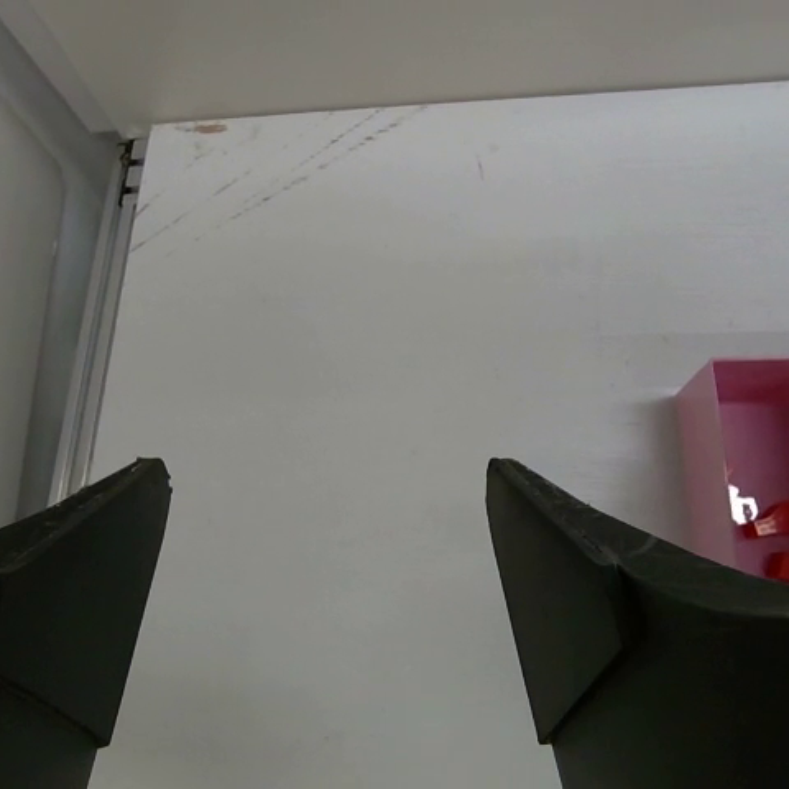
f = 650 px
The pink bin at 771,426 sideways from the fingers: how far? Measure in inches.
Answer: 11.3 in to the right
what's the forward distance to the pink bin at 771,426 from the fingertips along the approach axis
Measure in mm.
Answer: 170 mm
